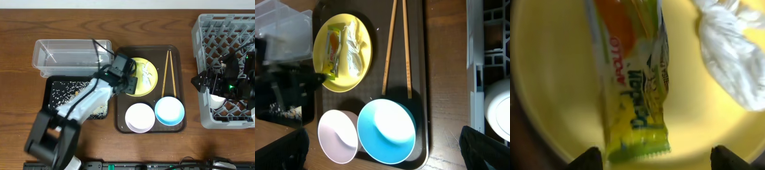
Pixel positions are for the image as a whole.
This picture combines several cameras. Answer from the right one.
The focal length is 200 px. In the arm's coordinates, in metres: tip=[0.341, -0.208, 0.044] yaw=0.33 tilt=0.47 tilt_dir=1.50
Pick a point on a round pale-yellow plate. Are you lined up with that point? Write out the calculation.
Round pale-yellow plate: at (543, 92)
Where the gripper would land: (642, 135)
Gap right in the image ≈ -0.059 m
Gap up in the image ≈ 0.029 m
Image right, in the arm's axes = (cos(yaw), sin(yaw)) = (cos(0.33), sin(0.33)) = (0.946, 0.324)
Image up, in the arm's axes = (-sin(yaw), cos(yaw)) = (-0.324, 0.946)
Move = gap right * image right + gap up * image up = -0.059 * (0.946, 0.324) + 0.029 * (-0.324, 0.946) = (-0.065, 0.008) m
Target = tip + move = (0.341, -0.208) + (-0.065, 0.008) = (0.276, -0.200) m
Distance to move = sqrt((-0.065)^2 + 0.008^2) = 0.065 m
Lined up (within 0.02 m)? 0.065 >= 0.02, so no
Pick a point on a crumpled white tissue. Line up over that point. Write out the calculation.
Crumpled white tissue: at (733, 61)
Where the gripper would land: (642, 135)
Gap right in the image ≈ 0.057 m
Gap up in the image ≈ 0.049 m
Image right, in the arm's axes = (cos(yaw), sin(yaw)) = (cos(0.33), sin(0.33)) = (0.946, 0.324)
Image up, in the arm's axes = (-sin(yaw), cos(yaw)) = (-0.324, 0.946)
Move = gap right * image right + gap up * image up = 0.057 * (0.946, 0.324) + 0.049 * (-0.324, 0.946) = (0.038, 0.065) m
Target = tip + move = (0.341, -0.208) + (0.038, 0.065) = (0.379, -0.143) m
Distance to move = sqrt(0.038^2 + 0.065^2) = 0.075 m
Lined up before the move (within 0.02 m)? 0.075 >= 0.02, so no
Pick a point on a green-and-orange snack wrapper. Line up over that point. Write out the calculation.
Green-and-orange snack wrapper: at (632, 80)
Where the gripper would land: (642, 135)
Gap right in the image ≈ -0.007 m
Gap up in the image ≈ 0.036 m
Image right, in the arm's axes = (cos(yaw), sin(yaw)) = (cos(0.33), sin(0.33)) = (0.946, 0.324)
Image up, in the arm's axes = (-sin(yaw), cos(yaw)) = (-0.324, 0.946)
Move = gap right * image right + gap up * image up = -0.007 * (0.946, 0.324) + 0.036 * (-0.324, 0.946) = (-0.018, 0.032) m
Target = tip + move = (0.341, -0.208) + (-0.018, 0.032) = (0.323, -0.176) m
Distance to move = sqrt((-0.018)^2 + 0.032^2) = 0.037 m
Lined up before the move (within 0.02 m)? 0.037 >= 0.02, so no
